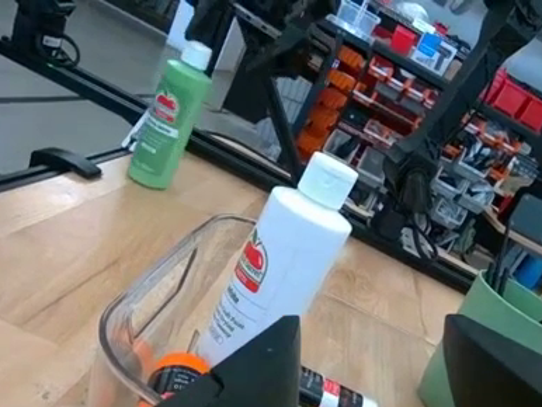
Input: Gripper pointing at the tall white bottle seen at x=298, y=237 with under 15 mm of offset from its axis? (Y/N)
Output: N
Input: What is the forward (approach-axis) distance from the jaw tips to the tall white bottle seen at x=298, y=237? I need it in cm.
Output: ~14 cm
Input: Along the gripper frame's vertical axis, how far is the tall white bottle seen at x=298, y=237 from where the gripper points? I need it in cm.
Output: 2 cm down
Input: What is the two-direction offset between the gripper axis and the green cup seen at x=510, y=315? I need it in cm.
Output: 13 cm to the right, 11 cm down
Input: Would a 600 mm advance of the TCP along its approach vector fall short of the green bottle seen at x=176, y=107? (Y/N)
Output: N
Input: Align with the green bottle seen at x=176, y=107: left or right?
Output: left
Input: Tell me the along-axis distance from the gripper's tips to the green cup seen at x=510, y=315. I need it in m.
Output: ~0.21 m
